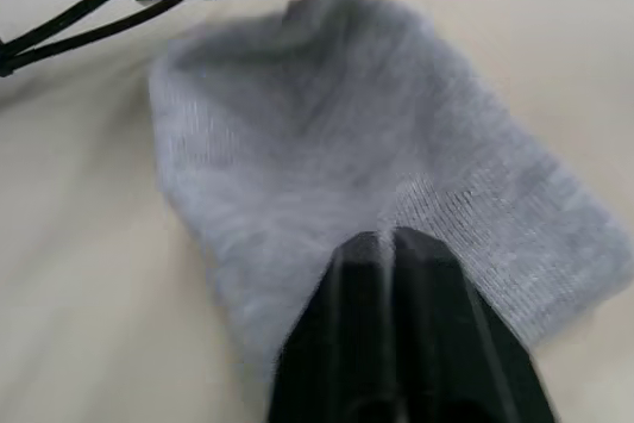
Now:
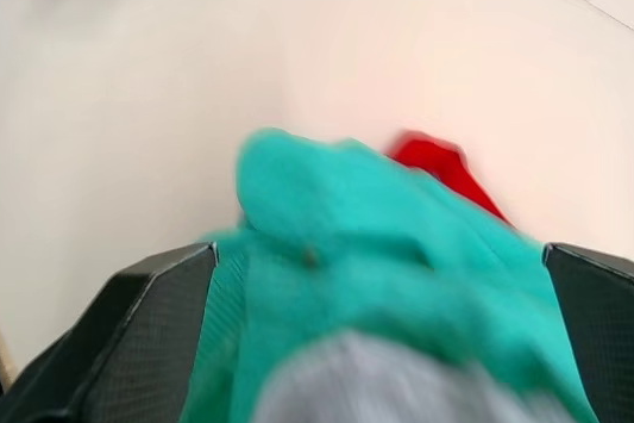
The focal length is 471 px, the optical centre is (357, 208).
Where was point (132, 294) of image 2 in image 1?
on the gripper
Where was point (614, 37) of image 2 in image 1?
out of view
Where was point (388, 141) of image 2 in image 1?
out of view
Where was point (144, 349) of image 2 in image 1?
on the gripper
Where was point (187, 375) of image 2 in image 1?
on the gripper
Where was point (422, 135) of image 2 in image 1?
out of view
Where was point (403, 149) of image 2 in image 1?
out of view
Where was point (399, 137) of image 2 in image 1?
out of view
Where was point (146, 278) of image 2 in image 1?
on the gripper
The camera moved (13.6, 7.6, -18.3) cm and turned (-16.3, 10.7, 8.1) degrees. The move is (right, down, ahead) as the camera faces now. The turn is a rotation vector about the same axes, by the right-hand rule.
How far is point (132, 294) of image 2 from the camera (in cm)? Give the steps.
Same point in image 1: it moves with the camera, so can't triangulate
Depth by eye ≈ 7.0 cm
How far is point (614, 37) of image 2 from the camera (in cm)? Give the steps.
Same point in image 1: out of view, so can't triangulate
Depth by eye ≈ 28.7 cm
